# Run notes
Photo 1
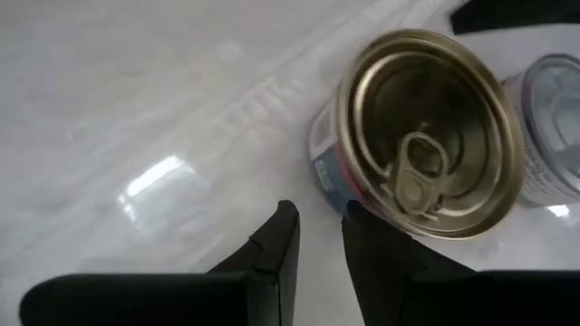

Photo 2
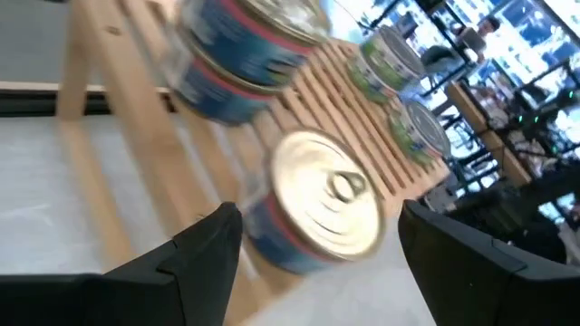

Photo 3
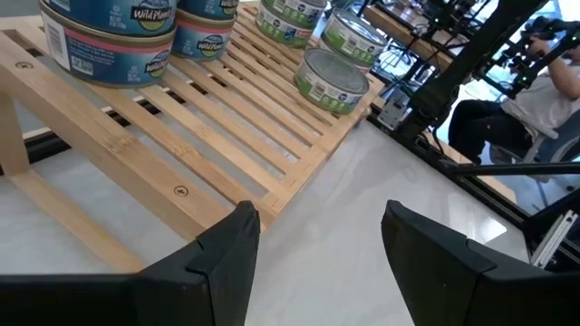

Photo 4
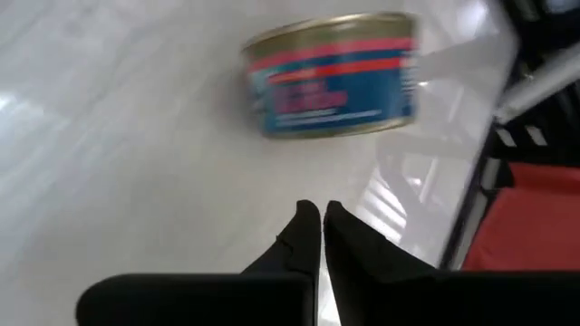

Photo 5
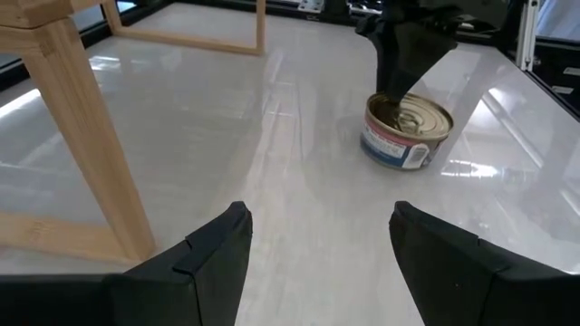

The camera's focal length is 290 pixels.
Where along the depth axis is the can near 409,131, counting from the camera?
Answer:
about 25.8 cm
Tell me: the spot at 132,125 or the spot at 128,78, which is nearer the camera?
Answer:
the spot at 132,125
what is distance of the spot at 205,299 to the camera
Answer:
about 6.4 cm
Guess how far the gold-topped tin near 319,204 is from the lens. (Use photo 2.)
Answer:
about 15.7 cm
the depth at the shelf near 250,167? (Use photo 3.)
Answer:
about 22.3 cm
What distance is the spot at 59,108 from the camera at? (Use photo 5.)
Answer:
about 12.3 cm
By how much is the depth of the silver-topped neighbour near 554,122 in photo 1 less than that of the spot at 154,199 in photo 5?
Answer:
8.5 cm
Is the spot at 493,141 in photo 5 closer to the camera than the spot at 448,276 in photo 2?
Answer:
no
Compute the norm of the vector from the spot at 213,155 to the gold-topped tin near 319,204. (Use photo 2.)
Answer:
about 7.7 cm
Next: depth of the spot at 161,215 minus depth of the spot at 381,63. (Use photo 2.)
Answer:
about -18.4 cm
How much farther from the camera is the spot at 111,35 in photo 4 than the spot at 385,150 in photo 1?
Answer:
2.8 cm
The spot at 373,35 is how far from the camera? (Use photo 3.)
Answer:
about 37.5 cm
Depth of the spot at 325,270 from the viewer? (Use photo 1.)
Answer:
about 13.2 cm
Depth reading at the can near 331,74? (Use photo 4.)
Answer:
about 11.8 cm
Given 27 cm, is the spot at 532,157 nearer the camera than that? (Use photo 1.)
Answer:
yes
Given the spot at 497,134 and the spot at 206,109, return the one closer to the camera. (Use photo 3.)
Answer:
the spot at 206,109
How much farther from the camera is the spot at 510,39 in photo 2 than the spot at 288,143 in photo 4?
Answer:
301.9 cm
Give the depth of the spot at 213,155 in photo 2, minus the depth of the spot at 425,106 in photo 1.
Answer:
7.3 cm
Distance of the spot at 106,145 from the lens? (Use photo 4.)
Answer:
about 13.1 cm
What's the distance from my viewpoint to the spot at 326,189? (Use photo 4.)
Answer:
about 20.2 cm
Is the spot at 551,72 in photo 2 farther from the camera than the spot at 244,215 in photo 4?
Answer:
yes
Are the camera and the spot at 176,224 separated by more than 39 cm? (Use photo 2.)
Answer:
no
